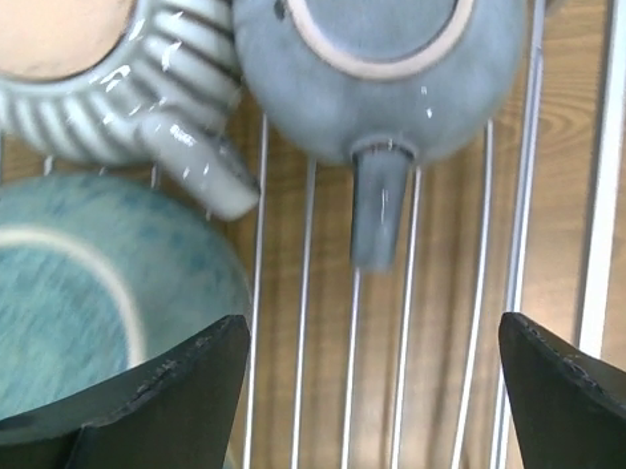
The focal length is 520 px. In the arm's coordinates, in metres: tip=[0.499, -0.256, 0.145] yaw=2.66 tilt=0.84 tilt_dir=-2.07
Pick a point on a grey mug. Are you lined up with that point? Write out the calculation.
Grey mug: pixel (380, 56)
Spot straight below the gripper: (363, 284)
Offset right in the picture ≈ 0.004 m
Offset up in the picture ≈ 0.074 m
Picture right, in the arm's axes = (cos(yaw), sin(yaw)) = (cos(2.66), sin(2.66)) = (-0.886, 0.463)
Picture up, in the arm's axes = (-sin(yaw), cos(yaw)) = (-0.463, -0.886)
Move = offset right × picture right + offset up × picture up = 0.004 × (-0.886, 0.463) + 0.074 × (-0.463, -0.886) = (-0.038, -0.064) m
Goal = tip + move = (0.499, -0.256) + (-0.038, -0.064) = (0.461, -0.320) m
Length of the move = √((-0.038)² + (-0.064)²) = 0.074 m
Lined up (within 0.02 m)? 0.074 ≥ 0.02, so no
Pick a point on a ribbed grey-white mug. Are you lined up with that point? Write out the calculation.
Ribbed grey-white mug: pixel (75, 69)
Spot straight below the gripper: (363, 284)
Offset right in the picture ≈ -0.087 m
Offset up in the picture ≈ 0.075 m
Picture right, in the arm's axes = (cos(yaw), sin(yaw)) = (cos(2.66), sin(2.66)) = (-0.886, 0.463)
Picture up, in the arm's axes = (-sin(yaw), cos(yaw)) = (-0.463, -0.886)
Move = offset right × picture right + offset up × picture up = -0.087 × (-0.886, 0.463) + 0.075 × (-0.463, -0.886) = (0.042, -0.107) m
Goal = tip + move = (0.499, -0.256) + (0.042, -0.107) = (0.541, -0.363) m
Length of the move = √(0.042² + (-0.107)²) = 0.115 m
Lined up (within 0.02 m)? 0.115 ≥ 0.02, so no
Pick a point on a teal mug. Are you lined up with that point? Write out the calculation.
Teal mug: pixel (56, 302)
Spot straight below the gripper: (363, 284)
Offset right in the picture ≈ -0.092 m
Offset up in the picture ≈ 0.006 m, after correcting for the viewing angle (in raw pixels, the point is below the landing spot)
Picture right, in the arm's axes = (cos(yaw), sin(yaw)) = (cos(2.66), sin(2.66)) = (-0.886, 0.463)
Picture up, in the arm's axes = (-sin(yaw), cos(yaw)) = (-0.463, -0.886)
Move = offset right × picture right + offset up × picture up = -0.092 × (-0.886, 0.463) + 0.006 × (-0.463, -0.886) = (0.079, -0.048) m
Goal = tip + move = (0.499, -0.256) + (0.079, -0.048) = (0.578, -0.304) m
Length of the move = √(0.079² + (-0.048)²) = 0.092 m
Lined up (within 0.02 m)? 0.092 ≥ 0.02, so no
